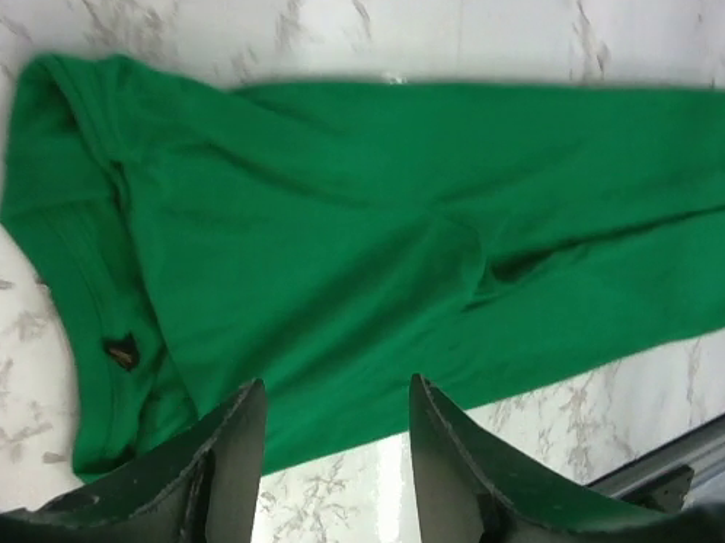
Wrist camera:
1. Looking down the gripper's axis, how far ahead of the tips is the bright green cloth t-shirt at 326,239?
Around 14 centimetres to go.
